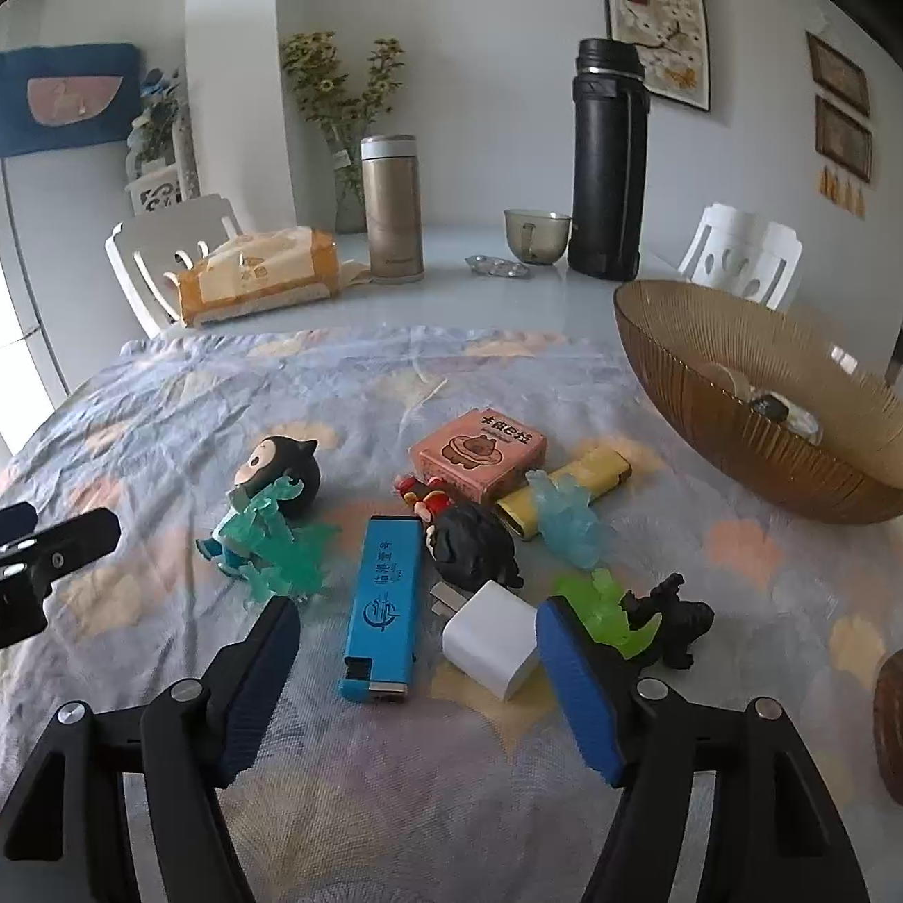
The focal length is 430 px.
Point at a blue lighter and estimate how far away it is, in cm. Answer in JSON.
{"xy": [384, 609], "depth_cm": 15.1}
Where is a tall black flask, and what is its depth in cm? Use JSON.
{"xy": [616, 202], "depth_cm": 42.6}
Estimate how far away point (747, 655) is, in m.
0.13
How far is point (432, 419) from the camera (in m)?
0.26
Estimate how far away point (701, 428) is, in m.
0.17
